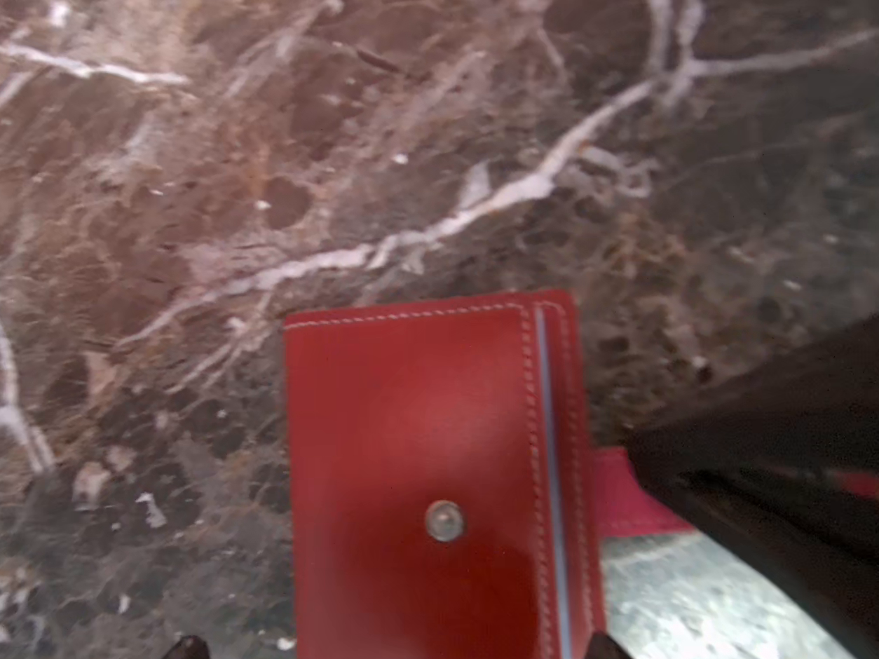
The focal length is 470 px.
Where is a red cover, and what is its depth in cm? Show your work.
Position in the image: (434, 395)
Endpoints: (294, 535), (592, 519)
Span in pixels = sqrt((592 - 294)^2 + (535 - 519)^2) = 298 px
Real span: about 7.7 cm
Distance = focal length * real span / span in pixels = 470 * 7.7 / 298 = 12.1 cm
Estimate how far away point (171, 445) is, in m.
0.157
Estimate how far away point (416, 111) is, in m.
0.142
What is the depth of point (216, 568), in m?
0.151
